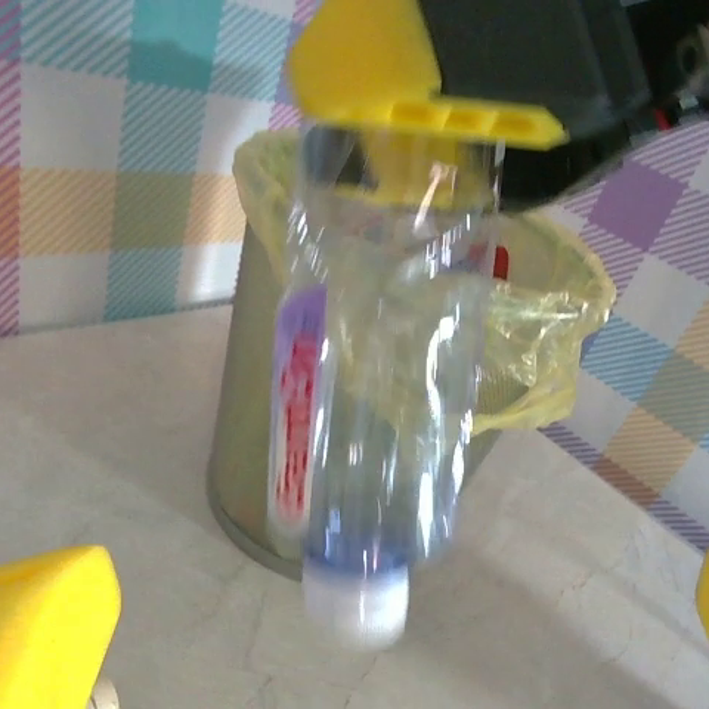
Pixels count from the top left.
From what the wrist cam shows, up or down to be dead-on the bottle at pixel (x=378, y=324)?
Up, in the image.
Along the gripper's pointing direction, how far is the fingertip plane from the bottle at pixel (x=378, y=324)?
Looks like 6.5 centimetres.
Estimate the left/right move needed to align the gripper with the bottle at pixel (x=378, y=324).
Maybe 0.6 centimetres left.
